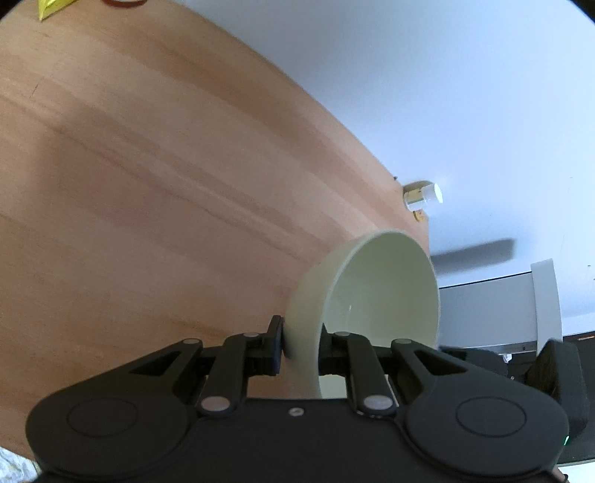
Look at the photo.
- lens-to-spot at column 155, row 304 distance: 7.6 inches.
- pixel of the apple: Not in frame.
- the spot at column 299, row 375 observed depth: 4.2 inches.
